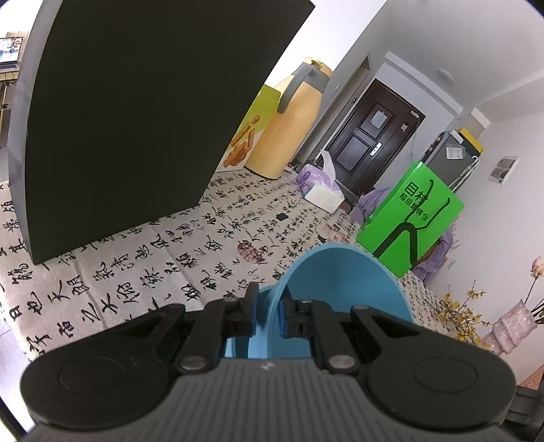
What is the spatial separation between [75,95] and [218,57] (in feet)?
0.449

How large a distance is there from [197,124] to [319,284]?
0.202 metres

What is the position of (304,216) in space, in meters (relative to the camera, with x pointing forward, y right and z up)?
(0.592, 0.084, 0.024)

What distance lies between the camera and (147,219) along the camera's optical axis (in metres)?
0.294

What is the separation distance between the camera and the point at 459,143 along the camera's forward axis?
2417 mm

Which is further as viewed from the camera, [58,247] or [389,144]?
[389,144]

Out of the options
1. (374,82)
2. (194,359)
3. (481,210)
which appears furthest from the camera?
(374,82)

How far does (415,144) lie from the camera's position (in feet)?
13.620

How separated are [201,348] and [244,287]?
25.0cm

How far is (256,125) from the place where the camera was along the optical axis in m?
0.501

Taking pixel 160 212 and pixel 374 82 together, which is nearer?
pixel 160 212

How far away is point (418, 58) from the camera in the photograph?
9.748 ft

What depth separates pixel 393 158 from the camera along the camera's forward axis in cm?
443.1

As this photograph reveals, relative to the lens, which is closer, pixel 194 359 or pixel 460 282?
pixel 194 359

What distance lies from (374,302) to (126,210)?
26.6cm

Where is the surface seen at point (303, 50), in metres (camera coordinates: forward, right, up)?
(2.428, 0.402, 2.049)

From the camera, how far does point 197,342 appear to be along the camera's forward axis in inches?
2.67

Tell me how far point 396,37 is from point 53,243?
454.8 centimetres

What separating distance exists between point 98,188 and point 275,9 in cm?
25.2

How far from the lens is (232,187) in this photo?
0.495m

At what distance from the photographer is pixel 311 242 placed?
19.90 inches

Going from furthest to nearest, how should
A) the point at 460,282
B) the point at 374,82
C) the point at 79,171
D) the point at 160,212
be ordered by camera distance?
1. the point at 374,82
2. the point at 460,282
3. the point at 160,212
4. the point at 79,171

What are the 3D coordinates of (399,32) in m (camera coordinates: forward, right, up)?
(2.554, 1.925, 2.859)
